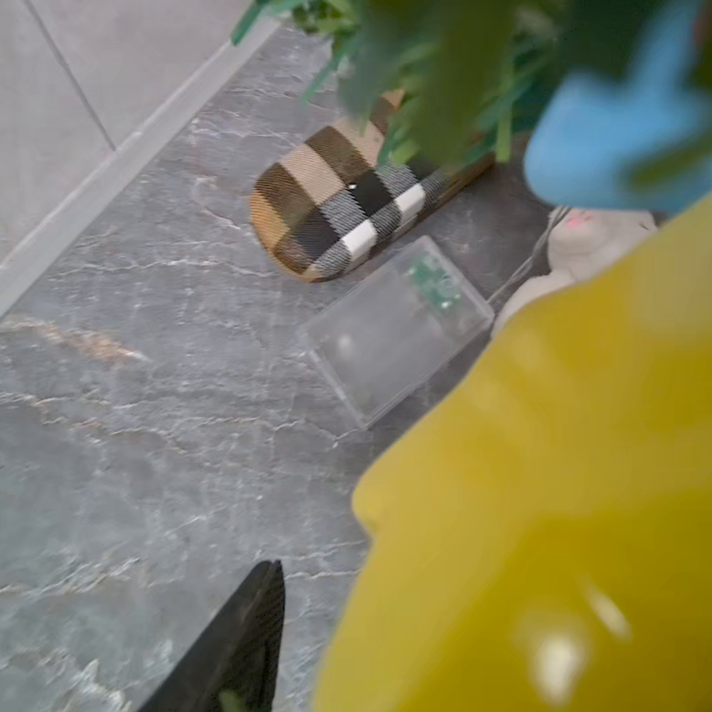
What's the approach-axis offset to the plaid case at (x=334, y=204) from the fingertips? No need to be exact.
Answer:
15 centimetres
Tell me which way, left or right, the TCP should go for the plaid case at (x=334, y=204).
Answer:
left
In the tool frame, what's the up-or-down component of the offset to the plaid case at (x=334, y=204) from the tool axis? No need to be exact.
Answer:
up by 5 centimetres
